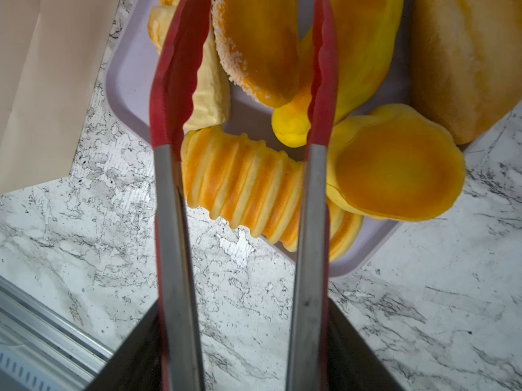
Input: Sorting the image centre and the long loaf located at column 488, row 32 by x descending, which comes first, the object or the centre?
Output: the object
Input: From the camera's view, would pushing the long loaf located at column 488, row 32 on its left side make it slide toward the ribbed roll located at column 243, row 185?
Output: no
